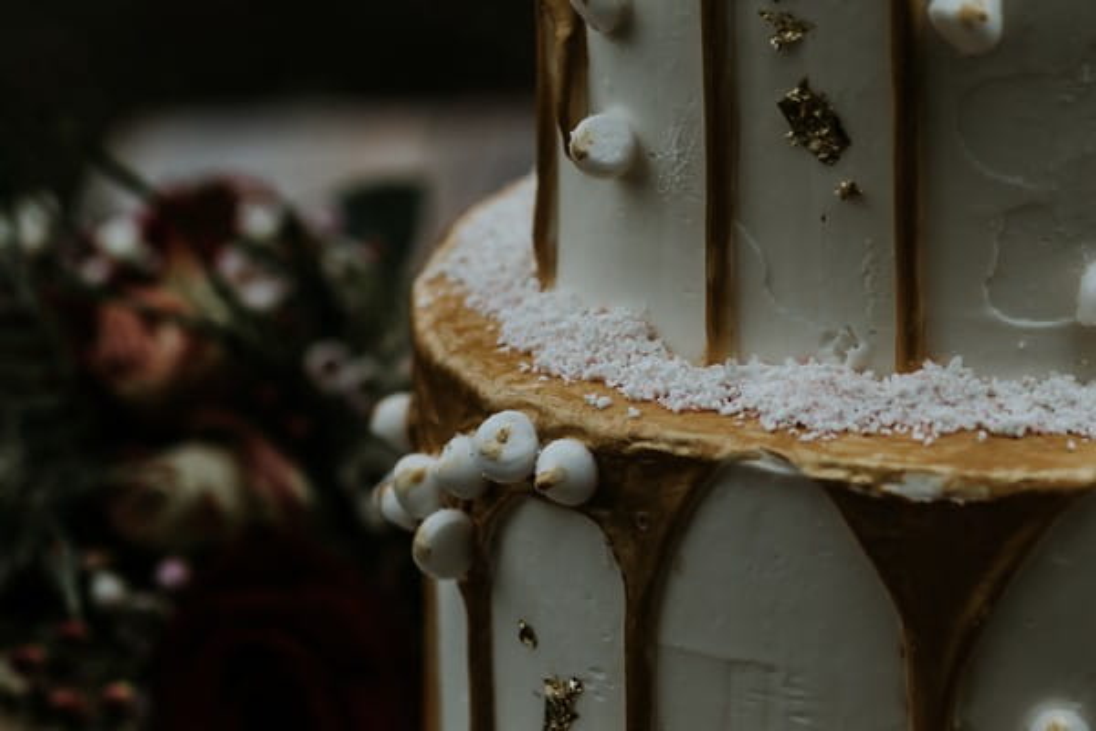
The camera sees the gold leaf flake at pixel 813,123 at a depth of 54 centimeters.
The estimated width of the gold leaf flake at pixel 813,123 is 1 centimeter.
